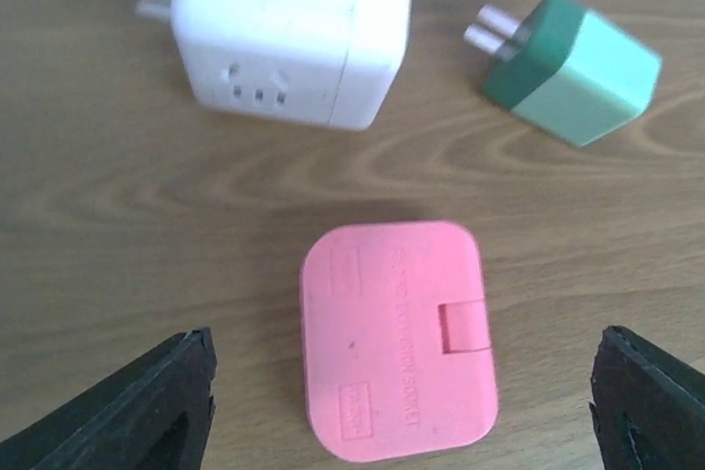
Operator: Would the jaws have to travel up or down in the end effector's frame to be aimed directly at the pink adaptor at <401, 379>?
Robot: down
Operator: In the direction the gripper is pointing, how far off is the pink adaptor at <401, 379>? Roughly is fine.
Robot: about 3 cm
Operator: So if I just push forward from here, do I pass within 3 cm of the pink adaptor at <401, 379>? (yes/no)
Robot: no
